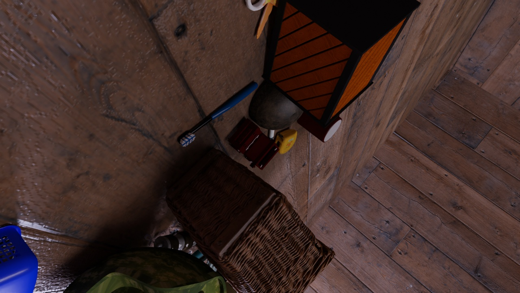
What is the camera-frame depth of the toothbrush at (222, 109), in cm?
58.9
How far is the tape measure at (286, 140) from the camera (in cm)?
90.0
